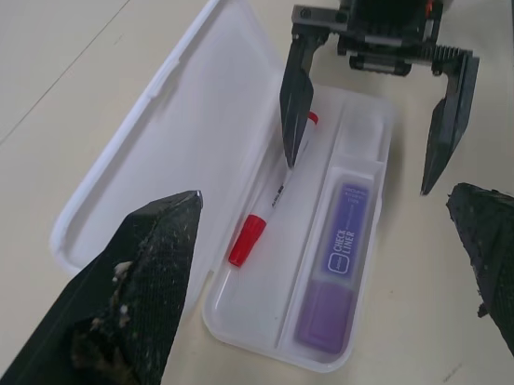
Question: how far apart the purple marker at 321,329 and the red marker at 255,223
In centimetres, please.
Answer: About 7.3 cm

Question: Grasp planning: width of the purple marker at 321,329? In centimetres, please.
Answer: About 2.7 cm

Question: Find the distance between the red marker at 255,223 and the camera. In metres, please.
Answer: About 0.231 m

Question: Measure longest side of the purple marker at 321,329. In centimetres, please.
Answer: About 10.2 cm

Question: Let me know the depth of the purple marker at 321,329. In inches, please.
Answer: About 7.9 in

